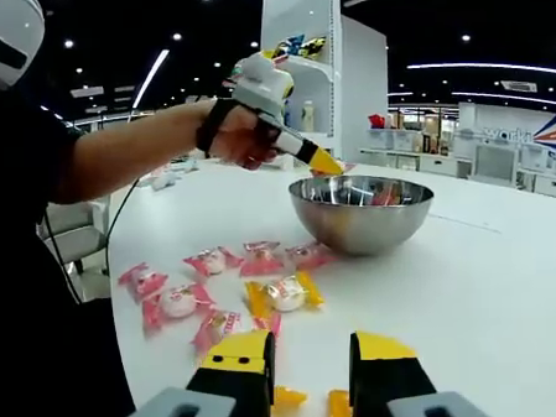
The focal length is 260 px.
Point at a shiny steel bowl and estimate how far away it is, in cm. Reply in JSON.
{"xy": [363, 215], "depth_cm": 27.1}
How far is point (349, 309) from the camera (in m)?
0.238
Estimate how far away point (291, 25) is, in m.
1.370
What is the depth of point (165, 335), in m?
0.187
